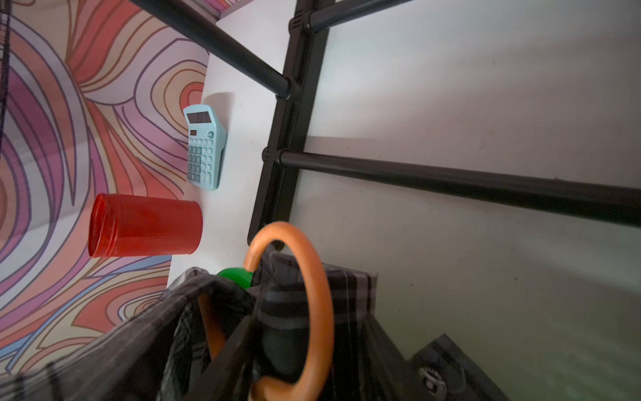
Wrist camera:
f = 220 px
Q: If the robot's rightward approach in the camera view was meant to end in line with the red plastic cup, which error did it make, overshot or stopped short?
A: overshot
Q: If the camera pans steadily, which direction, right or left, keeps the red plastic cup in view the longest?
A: left
